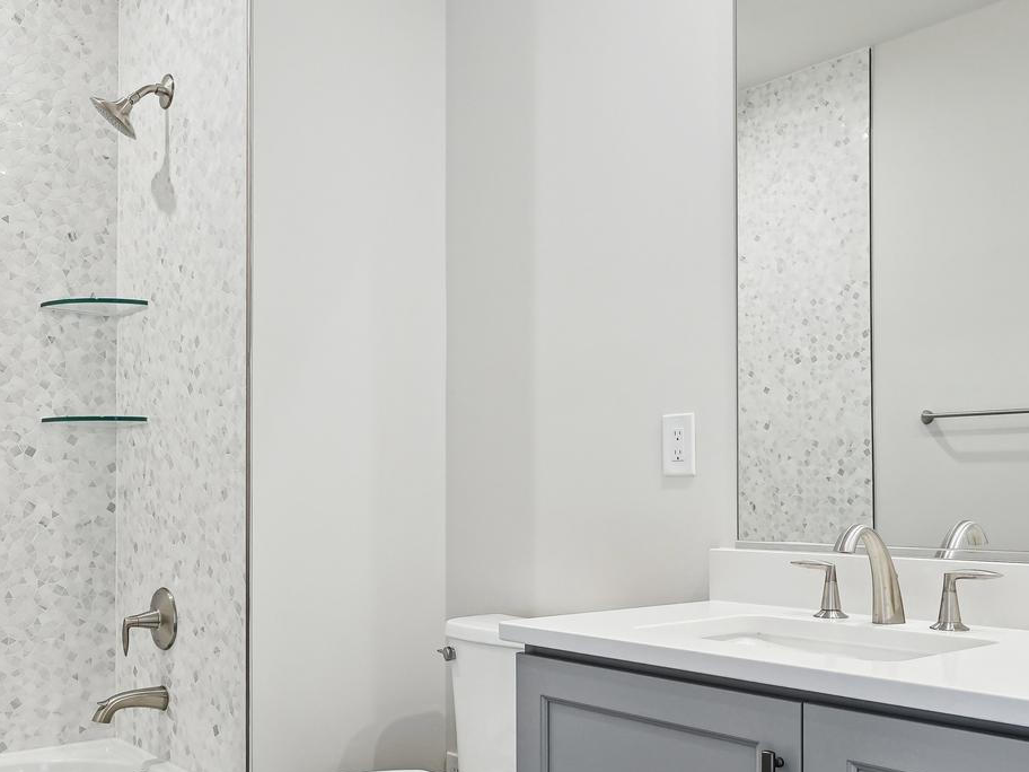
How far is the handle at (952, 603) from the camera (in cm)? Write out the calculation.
Edges: (972, 569), (959, 632)
Real span: about 9.8 cm
Apparent span = sqrt((972 - 959)^2 + (632 - 569)^2) = 64 px
Focal length: about 1030 px
Depth = focal length * real span / apparent span = 1030 * 9.8 / 64 = 157.7 cm
